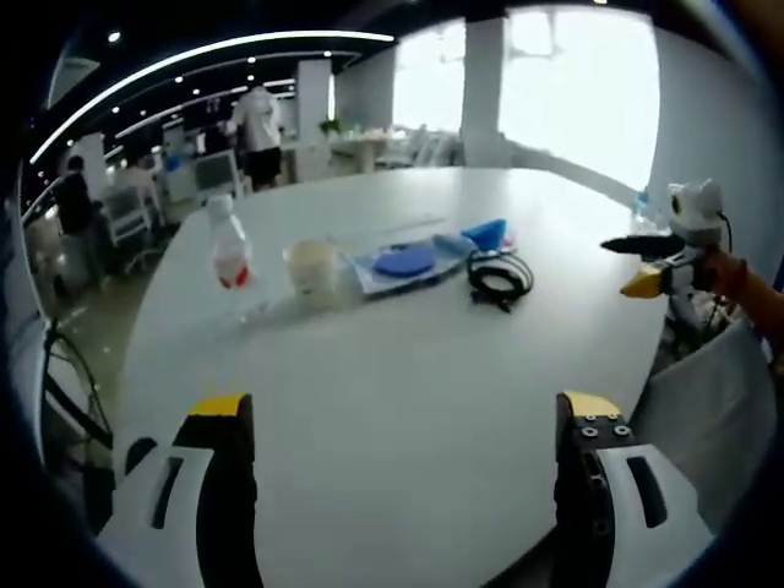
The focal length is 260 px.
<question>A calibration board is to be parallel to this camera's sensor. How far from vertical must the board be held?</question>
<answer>around 38°</answer>
